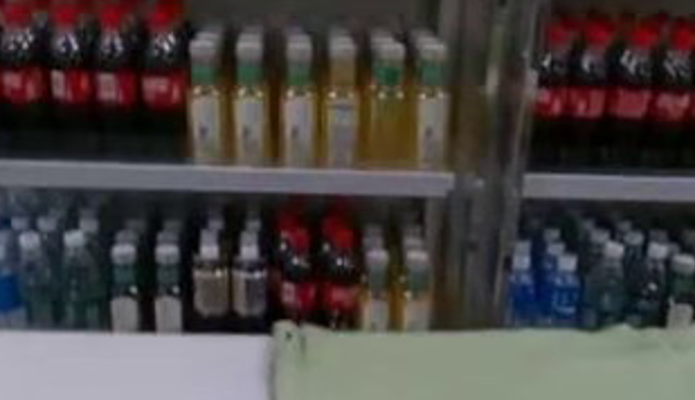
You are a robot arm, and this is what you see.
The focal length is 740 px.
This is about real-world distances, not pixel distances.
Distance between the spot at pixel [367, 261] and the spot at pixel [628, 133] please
48.2 centimeters

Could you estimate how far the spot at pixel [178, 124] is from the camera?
120.3 centimeters

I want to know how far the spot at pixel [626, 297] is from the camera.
132.6 centimeters

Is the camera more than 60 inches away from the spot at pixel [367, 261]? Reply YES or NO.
NO

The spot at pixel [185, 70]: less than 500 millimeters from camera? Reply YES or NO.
NO

